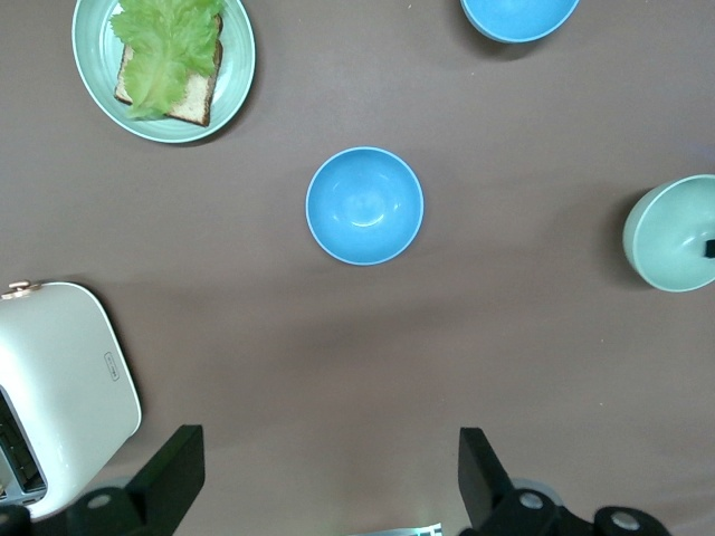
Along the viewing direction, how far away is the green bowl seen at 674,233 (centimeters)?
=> Approximately 55.5 cm.
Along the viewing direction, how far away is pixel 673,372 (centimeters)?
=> Approximately 61.3 cm.
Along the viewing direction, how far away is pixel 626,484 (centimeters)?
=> Approximately 65.4 cm.
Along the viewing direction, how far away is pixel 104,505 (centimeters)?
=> Approximately 10.1 cm.
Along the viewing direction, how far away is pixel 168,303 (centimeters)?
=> Approximately 57.3 cm.
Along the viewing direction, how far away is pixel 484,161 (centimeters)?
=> Approximately 53.9 cm.
